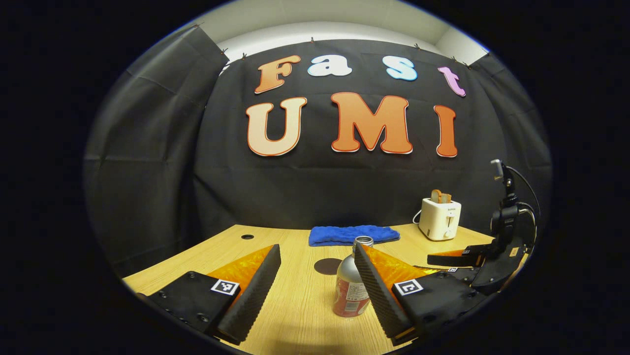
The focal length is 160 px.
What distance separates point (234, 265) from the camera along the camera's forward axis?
0.09 metres

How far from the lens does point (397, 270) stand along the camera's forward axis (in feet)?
0.27

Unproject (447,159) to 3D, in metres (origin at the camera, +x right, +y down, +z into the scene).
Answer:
(0.631, -0.110, 0.546)

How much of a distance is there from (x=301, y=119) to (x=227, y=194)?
0.53m

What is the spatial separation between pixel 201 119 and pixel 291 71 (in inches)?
24.54

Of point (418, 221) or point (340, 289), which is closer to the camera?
point (340, 289)

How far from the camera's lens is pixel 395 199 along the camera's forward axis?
0.62 meters

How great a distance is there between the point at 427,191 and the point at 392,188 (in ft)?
0.63

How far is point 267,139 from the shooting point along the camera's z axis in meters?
0.65

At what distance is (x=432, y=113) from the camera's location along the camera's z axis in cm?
55.0

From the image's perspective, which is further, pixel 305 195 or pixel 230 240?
pixel 305 195

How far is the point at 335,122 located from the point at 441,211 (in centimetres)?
57.0

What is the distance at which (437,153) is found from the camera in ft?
1.86

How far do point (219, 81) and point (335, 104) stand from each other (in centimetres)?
82.3

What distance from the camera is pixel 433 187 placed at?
0.58 m

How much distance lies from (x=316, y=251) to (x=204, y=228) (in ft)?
2.23

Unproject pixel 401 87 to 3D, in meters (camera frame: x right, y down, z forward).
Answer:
(0.423, -0.513, 0.558)

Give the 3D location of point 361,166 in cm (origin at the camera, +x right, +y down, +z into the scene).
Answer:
(18.7, -6.2, 61.0)

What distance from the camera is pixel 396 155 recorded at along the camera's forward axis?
597 millimetres

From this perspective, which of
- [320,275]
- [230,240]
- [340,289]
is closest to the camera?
[340,289]

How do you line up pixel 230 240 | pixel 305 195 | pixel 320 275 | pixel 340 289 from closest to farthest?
pixel 340 289 < pixel 320 275 < pixel 230 240 < pixel 305 195

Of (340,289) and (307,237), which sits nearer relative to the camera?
(340,289)

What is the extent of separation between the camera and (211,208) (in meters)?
0.69
